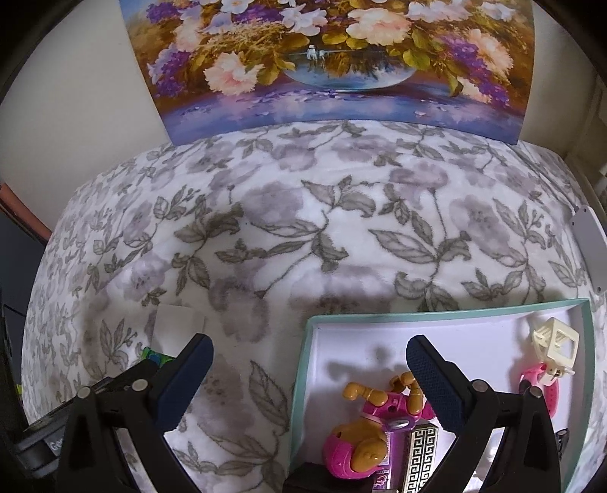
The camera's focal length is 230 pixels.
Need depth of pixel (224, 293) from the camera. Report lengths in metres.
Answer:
0.190
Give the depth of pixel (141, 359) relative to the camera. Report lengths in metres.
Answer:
0.175
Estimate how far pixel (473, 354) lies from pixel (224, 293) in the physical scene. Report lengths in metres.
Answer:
0.209
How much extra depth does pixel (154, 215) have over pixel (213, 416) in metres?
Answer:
0.106
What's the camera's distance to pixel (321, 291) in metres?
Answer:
0.177
